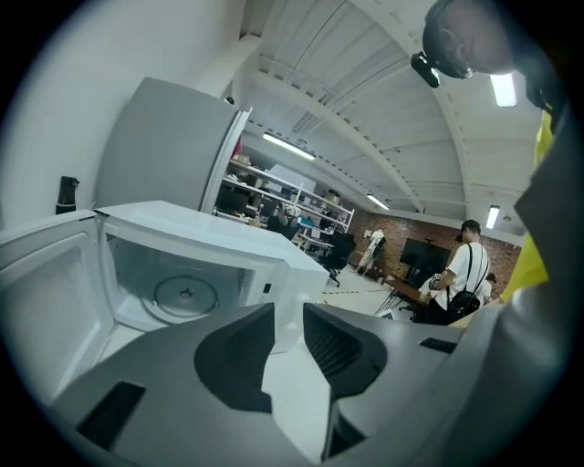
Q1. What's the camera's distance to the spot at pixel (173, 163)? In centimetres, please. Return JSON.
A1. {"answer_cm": 41.0}

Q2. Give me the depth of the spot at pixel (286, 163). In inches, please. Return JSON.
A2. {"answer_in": 138.5}

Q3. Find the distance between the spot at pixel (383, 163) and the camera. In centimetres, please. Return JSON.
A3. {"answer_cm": 228.2}

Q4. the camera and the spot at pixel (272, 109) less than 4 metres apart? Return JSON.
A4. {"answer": true}

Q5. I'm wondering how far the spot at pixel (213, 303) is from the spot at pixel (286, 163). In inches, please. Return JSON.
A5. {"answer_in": 150.3}

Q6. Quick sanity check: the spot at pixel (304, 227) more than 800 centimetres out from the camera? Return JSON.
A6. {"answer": false}

